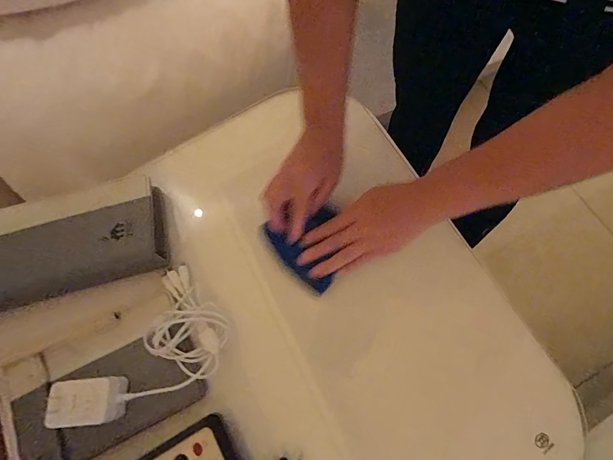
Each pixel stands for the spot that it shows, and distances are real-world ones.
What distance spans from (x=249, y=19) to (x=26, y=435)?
649 millimetres

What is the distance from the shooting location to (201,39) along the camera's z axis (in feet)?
2.040

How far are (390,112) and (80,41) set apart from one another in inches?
20.79

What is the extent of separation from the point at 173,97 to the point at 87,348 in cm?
40.5

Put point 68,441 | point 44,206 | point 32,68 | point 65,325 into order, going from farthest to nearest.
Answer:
1. point 32,68
2. point 44,206
3. point 65,325
4. point 68,441

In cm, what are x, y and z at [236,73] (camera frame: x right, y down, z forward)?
(-11.8, -27.2, 62.5)

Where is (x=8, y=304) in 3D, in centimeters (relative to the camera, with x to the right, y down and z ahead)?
(-34.2, 8.6, 44.1)

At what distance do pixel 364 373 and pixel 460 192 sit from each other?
30.8 cm

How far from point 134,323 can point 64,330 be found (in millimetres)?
75

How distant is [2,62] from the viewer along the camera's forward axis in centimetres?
59.2

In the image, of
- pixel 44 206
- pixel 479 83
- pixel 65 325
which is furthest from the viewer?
pixel 479 83

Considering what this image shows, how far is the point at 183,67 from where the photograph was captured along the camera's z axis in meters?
0.614

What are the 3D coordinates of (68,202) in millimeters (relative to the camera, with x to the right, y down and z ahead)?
(-296, -35, 473)

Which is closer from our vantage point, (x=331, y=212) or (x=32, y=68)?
(x=331, y=212)

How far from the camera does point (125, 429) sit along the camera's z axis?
1.258ft

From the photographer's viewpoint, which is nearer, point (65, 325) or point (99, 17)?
point (65, 325)

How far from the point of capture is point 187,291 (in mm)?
421

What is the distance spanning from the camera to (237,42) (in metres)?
0.624

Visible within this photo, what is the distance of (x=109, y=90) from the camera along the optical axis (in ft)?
1.990

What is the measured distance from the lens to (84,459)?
1.226 feet

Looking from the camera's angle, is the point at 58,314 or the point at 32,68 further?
the point at 32,68

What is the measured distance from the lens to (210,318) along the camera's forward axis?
0.404 meters

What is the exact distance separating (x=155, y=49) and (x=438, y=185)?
0.530m
